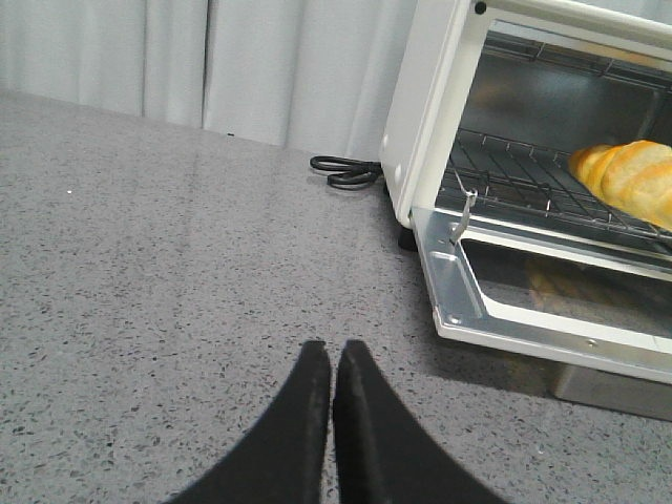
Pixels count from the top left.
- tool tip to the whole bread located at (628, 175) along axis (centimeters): 26.6
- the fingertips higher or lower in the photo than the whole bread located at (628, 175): lower
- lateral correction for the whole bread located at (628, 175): right
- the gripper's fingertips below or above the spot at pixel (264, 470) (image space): above
